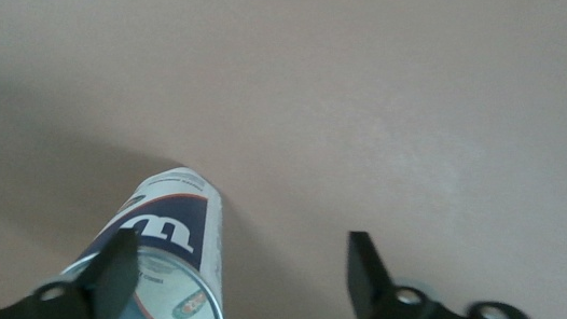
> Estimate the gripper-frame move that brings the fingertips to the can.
Roughly 2.8 centimetres left, 2.3 centimetres down and 0.2 centimetres back.
